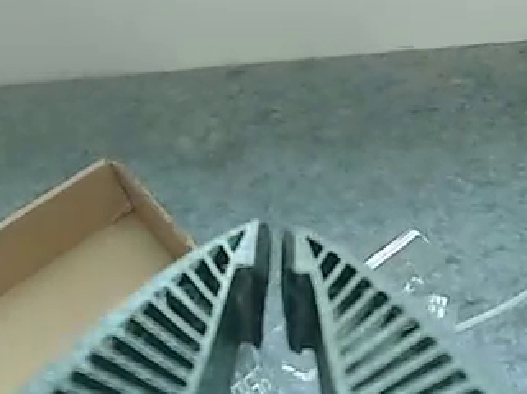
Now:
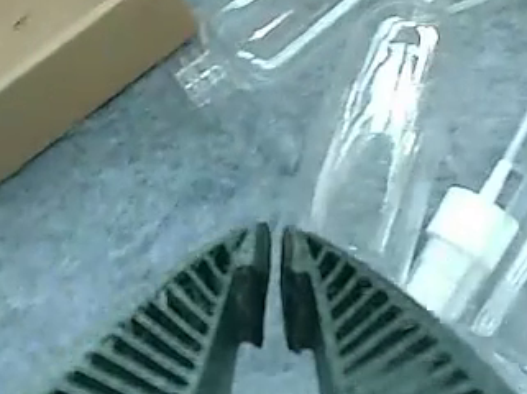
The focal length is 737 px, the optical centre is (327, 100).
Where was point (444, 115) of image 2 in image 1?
out of view
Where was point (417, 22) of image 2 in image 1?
hidden
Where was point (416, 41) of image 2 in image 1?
hidden
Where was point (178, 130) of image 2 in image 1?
out of view
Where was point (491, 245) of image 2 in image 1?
out of view
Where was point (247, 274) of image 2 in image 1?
on the gripper
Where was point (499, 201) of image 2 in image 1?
out of view
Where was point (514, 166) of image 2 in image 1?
out of view
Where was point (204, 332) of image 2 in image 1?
on the gripper
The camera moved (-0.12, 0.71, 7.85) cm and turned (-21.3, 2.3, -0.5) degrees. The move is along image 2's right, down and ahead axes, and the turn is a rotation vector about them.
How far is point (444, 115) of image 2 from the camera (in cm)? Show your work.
Same point in image 1: out of view, so can't triangulate
Depth by eye: about 26.4 cm
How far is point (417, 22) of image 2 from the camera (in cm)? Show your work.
Same point in image 1: hidden, so can't triangulate
Depth by eye: about 28.7 cm
